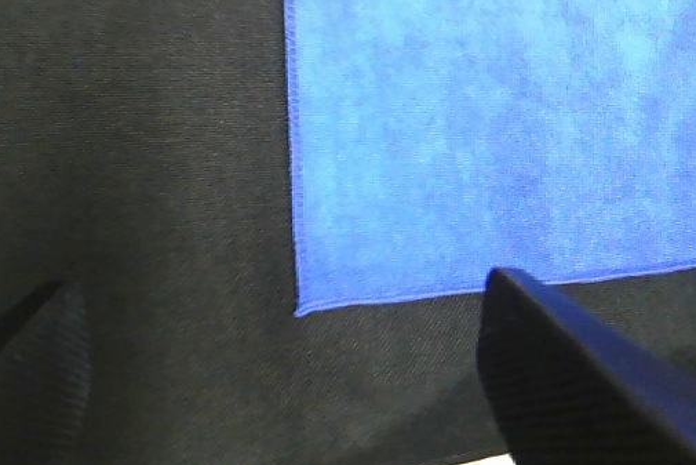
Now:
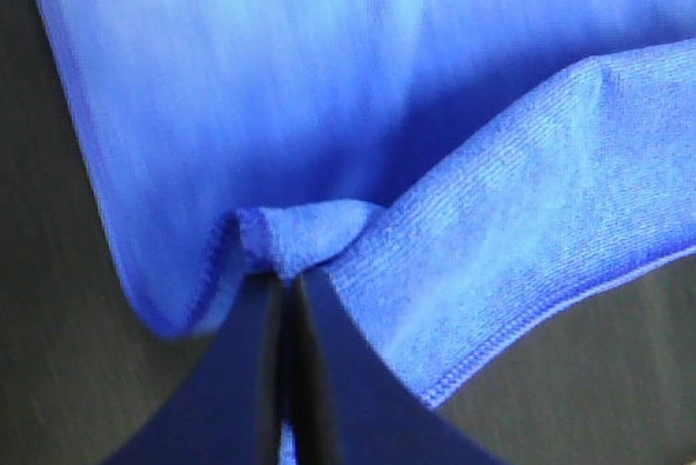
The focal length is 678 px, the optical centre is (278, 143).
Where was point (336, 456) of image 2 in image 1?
on the gripper
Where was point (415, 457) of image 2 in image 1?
on the gripper
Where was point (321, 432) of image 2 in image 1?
on the gripper
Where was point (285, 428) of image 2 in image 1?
on the gripper
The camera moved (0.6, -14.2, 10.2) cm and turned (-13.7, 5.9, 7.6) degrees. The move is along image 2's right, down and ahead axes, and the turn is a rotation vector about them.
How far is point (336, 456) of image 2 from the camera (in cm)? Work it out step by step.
Same point in image 1: it moves with the camera, so can't triangulate
Depth by eye ~ 6.7 cm
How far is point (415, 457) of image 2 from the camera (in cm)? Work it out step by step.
Same point in image 1: it moves with the camera, so can't triangulate
Depth by eye ~ 6.6 cm
